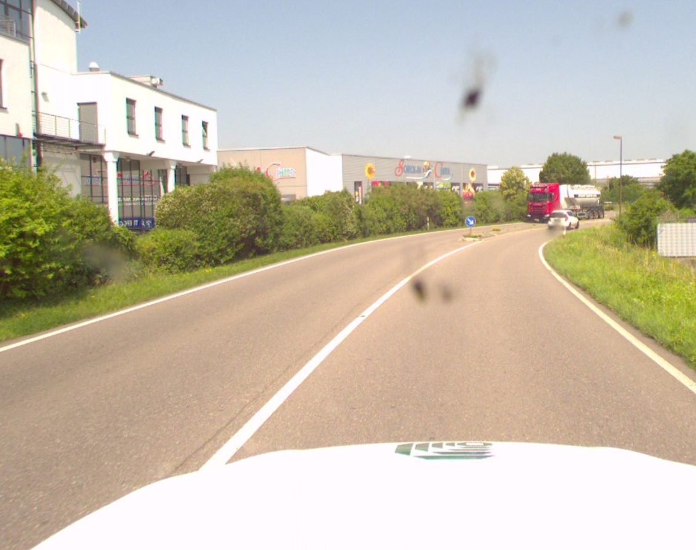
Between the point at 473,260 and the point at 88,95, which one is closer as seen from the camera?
the point at 473,260

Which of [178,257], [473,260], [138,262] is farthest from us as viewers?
[473,260]

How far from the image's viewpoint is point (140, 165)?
43870 mm

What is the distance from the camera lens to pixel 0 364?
23.1 ft

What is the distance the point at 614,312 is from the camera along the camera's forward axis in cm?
902

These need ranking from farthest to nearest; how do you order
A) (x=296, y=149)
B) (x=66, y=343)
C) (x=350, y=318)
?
(x=296, y=149)
(x=350, y=318)
(x=66, y=343)

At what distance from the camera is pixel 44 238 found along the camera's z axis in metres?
10.1

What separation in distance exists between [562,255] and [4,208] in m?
15.9

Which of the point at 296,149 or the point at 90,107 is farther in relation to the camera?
the point at 296,149

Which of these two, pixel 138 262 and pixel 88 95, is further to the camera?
pixel 88 95

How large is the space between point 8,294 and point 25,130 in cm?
2323

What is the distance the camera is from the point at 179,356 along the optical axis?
23.2 feet

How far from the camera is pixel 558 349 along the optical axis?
6.69 meters

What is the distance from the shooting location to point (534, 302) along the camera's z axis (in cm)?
1029

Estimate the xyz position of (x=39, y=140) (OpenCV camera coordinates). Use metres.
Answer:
(-15.90, -7.12, 33.86)

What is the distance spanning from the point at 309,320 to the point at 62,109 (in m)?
32.8

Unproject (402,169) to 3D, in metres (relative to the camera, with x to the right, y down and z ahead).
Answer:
(6.12, -11.14, 63.43)

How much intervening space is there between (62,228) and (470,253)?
16792mm

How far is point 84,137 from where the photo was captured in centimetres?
3810

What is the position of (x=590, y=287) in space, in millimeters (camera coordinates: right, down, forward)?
(4915, 275, 11551)

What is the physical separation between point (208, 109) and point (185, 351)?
44892 mm

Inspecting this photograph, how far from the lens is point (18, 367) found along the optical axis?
6.78m

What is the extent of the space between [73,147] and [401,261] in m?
25.0
